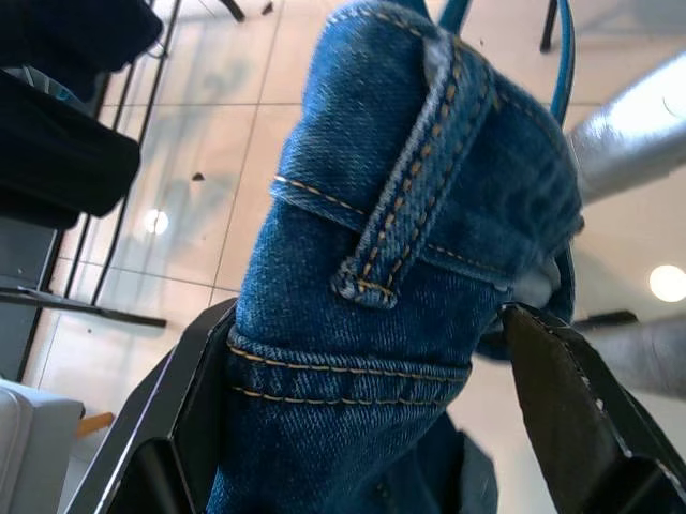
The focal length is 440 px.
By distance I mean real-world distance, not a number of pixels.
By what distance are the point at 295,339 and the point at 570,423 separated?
52 mm

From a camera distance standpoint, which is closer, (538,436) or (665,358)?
(538,436)

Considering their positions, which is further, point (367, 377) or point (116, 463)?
point (367, 377)

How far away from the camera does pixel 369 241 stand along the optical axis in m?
0.09

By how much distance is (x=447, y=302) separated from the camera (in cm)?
10.3

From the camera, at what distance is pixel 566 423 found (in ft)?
0.26

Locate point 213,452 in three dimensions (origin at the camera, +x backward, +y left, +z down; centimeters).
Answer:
(-8.3, 2.5, 3.8)

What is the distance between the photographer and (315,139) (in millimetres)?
89

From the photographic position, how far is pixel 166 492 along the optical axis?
0.225 feet

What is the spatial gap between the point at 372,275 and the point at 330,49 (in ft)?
0.16

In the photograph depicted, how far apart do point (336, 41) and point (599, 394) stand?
0.268 ft

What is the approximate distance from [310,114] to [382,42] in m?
0.02

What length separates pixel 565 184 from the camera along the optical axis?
0.12 metres

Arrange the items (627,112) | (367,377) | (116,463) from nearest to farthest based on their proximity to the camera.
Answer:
(116,463) → (367,377) → (627,112)

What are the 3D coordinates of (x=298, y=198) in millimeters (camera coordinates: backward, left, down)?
(-88, 10, -12)

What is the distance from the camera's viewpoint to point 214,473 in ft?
0.28

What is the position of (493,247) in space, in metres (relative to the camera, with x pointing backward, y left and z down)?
(-0.109, -0.037, -0.002)

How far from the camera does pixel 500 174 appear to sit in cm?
9.9

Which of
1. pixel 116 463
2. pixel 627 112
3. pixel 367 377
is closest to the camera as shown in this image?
pixel 116 463

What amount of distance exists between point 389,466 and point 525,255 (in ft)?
0.21

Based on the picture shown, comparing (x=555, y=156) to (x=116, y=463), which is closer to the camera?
(x=116, y=463)

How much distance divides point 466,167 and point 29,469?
3.864 feet

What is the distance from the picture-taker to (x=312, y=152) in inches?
3.50
